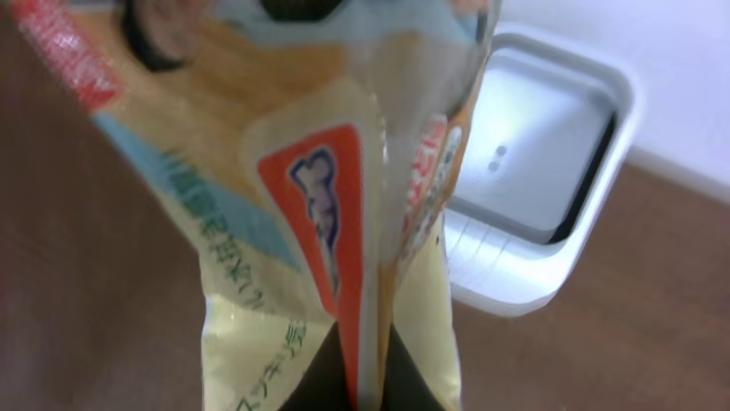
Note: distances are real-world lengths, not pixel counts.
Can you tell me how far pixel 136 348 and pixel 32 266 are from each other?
92 millimetres

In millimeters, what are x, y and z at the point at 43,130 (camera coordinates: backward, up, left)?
(-268, 54, 233)

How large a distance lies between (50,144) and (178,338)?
0.173 m

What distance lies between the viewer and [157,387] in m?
0.217

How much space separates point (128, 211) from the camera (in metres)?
0.250

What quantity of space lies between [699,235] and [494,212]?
138 millimetres

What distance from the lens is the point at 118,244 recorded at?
243mm

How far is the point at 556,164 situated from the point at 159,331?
0.927 ft

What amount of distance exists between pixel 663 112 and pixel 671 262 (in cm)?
9.7

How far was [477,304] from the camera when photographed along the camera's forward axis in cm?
22.9

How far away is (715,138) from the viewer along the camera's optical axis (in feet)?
0.739

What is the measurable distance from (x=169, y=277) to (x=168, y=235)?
28mm

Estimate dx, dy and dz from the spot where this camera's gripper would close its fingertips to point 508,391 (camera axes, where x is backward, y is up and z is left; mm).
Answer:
(-122, -75, -87)

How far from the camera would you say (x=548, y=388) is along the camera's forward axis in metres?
0.217

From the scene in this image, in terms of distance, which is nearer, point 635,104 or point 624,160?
point 635,104

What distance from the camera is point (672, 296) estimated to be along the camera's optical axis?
23.3cm

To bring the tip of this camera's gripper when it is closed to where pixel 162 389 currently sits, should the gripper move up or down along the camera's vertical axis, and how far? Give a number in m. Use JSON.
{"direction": "down", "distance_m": 0.075}

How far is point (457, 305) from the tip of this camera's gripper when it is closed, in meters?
0.152

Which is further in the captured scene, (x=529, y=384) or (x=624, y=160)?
(x=624, y=160)

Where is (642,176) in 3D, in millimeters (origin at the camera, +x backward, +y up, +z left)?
(-257, 20, -197)

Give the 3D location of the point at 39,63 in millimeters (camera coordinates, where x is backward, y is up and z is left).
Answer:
(-286, 110, 251)

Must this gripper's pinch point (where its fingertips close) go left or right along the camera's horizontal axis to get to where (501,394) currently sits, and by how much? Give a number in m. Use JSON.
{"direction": "right", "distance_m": 0.082}

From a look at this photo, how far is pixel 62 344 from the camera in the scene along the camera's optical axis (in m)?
0.225

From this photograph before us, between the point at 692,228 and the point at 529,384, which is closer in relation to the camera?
the point at 529,384

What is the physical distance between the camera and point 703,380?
21.8 cm
